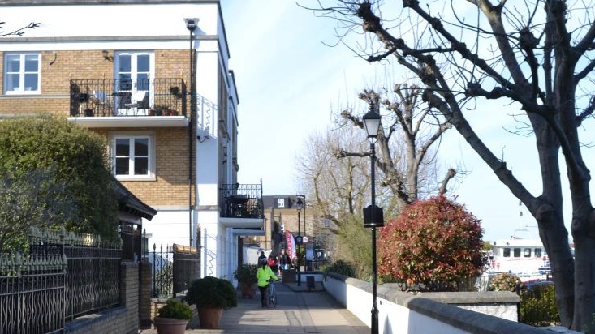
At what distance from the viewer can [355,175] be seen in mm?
42634

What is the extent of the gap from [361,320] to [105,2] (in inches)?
565

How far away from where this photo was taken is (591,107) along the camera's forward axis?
11173mm

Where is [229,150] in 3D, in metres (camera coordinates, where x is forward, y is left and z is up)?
(36.76, 3.06, 0.74)

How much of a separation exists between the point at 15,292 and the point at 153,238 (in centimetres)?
2115

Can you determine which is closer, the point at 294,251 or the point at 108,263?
the point at 108,263

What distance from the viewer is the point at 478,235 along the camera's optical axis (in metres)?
16.2

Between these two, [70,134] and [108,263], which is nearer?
[108,263]

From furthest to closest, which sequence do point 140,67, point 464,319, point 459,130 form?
point 140,67, point 459,130, point 464,319

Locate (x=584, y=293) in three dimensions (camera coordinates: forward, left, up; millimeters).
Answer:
(11092, -3846, -1698)

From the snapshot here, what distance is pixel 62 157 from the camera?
15559 millimetres

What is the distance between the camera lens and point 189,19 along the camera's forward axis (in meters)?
28.3

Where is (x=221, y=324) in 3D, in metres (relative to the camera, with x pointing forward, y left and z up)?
(20.13, 1.88, -3.90)

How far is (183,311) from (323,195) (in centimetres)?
2983

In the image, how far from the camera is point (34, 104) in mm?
27756

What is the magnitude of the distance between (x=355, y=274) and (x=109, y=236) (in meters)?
19.2

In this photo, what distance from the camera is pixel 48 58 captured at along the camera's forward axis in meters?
28.1

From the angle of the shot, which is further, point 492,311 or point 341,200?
point 341,200

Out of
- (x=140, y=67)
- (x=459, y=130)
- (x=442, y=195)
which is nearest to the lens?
(x=459, y=130)

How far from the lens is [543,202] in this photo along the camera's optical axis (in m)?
11.6

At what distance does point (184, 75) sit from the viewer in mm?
28237

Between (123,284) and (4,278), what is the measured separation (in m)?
7.08

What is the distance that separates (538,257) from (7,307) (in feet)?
196
